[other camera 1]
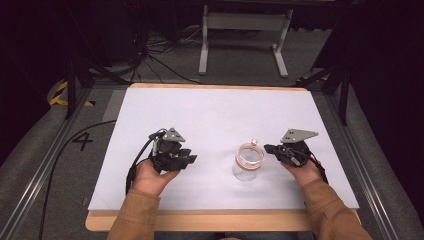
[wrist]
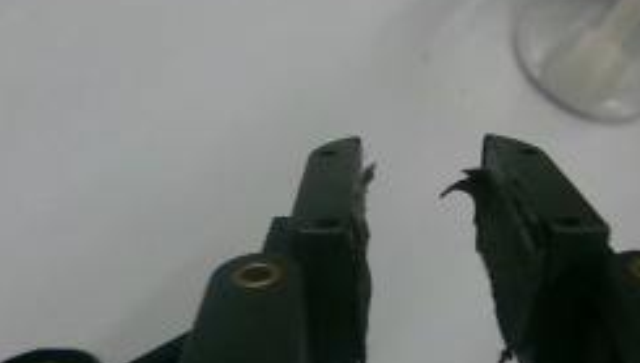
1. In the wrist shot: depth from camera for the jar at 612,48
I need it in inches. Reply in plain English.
About 8.3 inches.
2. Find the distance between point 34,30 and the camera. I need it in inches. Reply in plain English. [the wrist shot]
Somewhere near 9.4 inches.
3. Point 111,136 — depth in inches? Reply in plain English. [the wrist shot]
Roughly 8.7 inches from the viewpoint.
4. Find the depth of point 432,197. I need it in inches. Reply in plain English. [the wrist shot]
About 8.5 inches.
